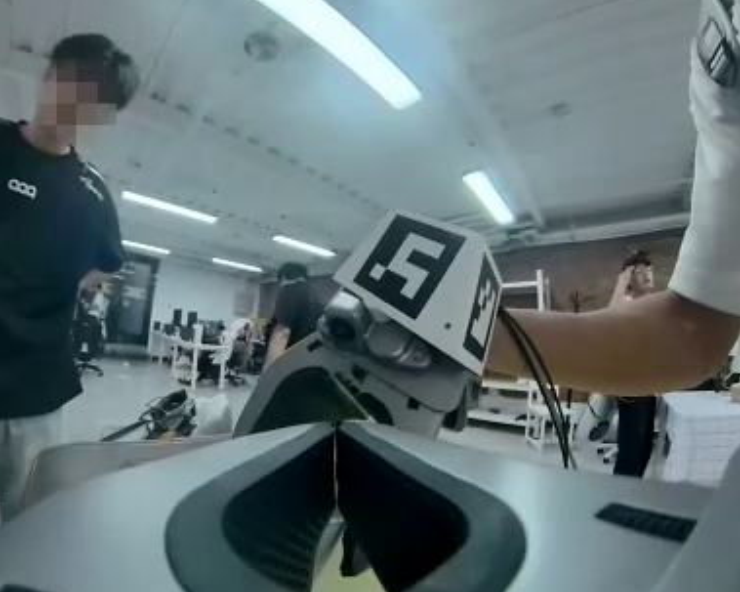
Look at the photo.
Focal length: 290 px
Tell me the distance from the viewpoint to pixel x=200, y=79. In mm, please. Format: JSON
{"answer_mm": 1742}
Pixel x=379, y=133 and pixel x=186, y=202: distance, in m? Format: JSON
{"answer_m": 3.320}
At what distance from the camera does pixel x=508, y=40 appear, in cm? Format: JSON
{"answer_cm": 145.2}
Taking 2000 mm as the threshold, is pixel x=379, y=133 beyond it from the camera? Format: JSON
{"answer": true}
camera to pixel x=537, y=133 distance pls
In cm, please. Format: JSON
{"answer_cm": 235.1}
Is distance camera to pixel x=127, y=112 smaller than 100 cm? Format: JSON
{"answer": false}
